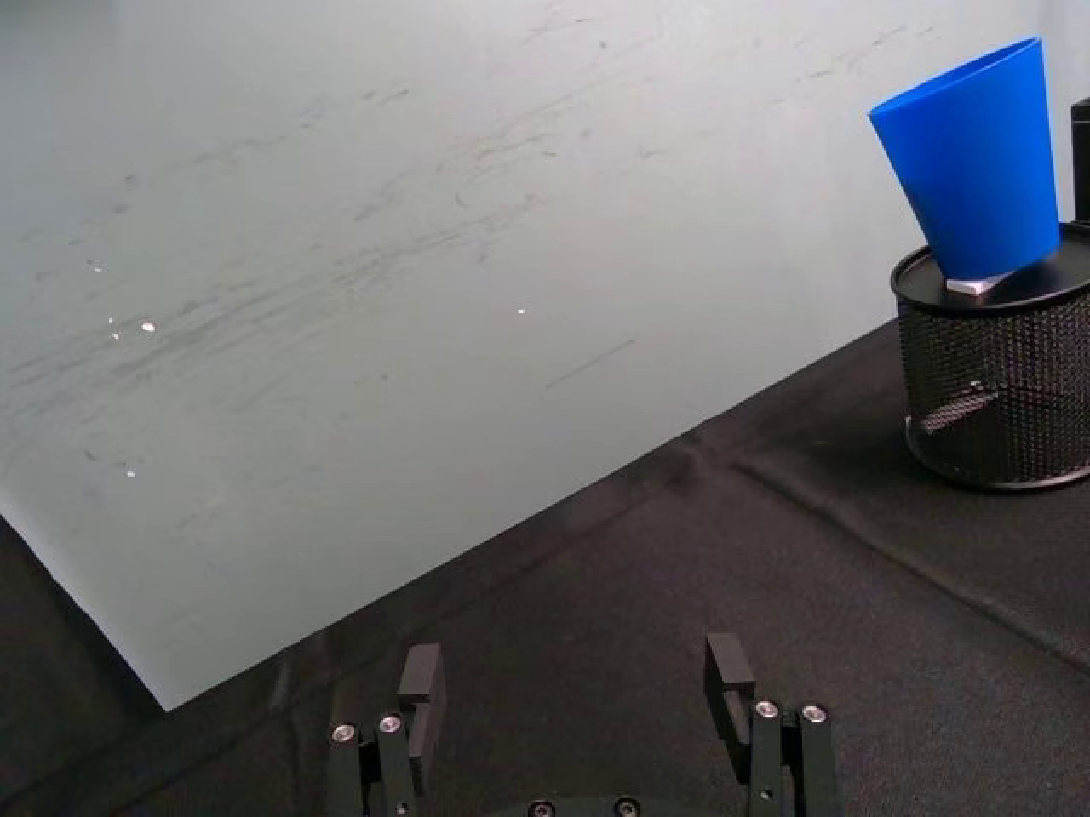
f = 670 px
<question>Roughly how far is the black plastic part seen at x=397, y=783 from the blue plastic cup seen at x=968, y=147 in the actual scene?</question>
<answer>289 millimeters</answer>
